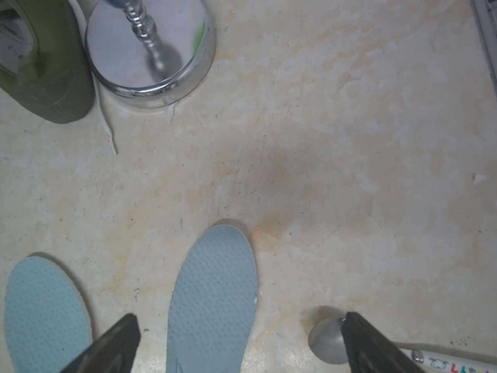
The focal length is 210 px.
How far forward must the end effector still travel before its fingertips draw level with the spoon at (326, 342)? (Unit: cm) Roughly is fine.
Roughly 4 centimetres.

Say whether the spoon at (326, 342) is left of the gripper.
No.

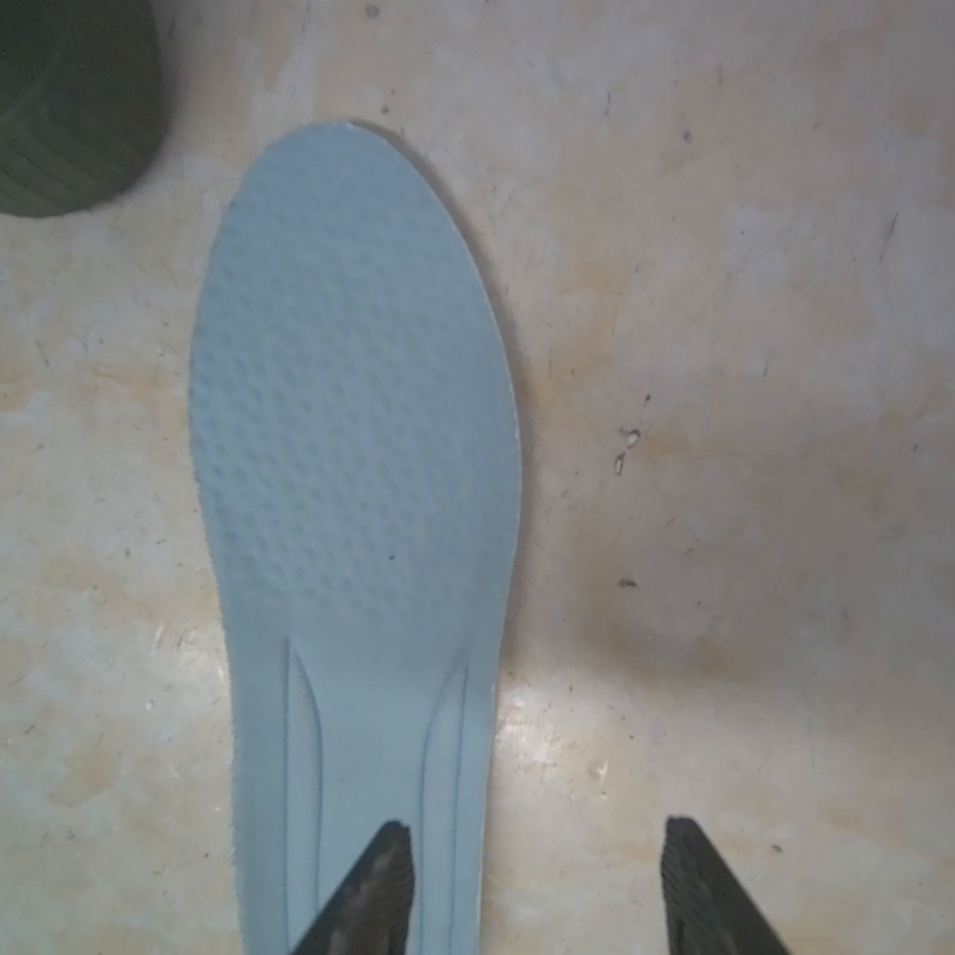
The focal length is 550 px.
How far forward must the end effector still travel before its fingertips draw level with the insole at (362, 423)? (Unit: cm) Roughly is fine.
Roughly 7 centimetres.

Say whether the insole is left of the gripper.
Yes.

